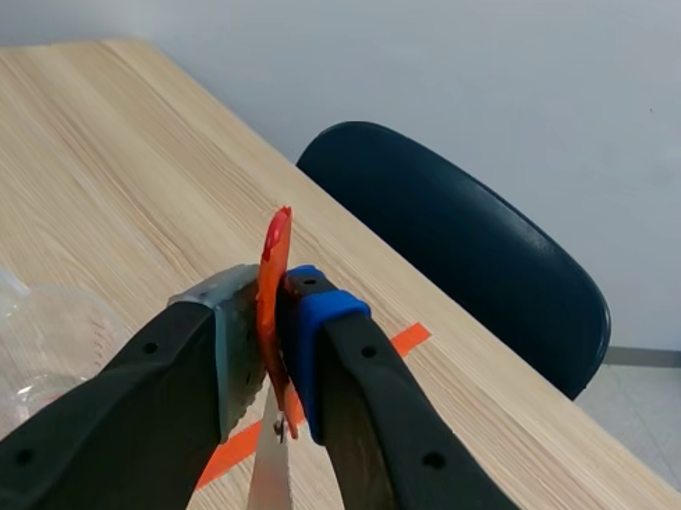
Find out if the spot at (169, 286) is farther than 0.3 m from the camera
yes
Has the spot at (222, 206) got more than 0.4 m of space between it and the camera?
yes
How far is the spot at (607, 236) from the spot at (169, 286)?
roughly 1.113 m
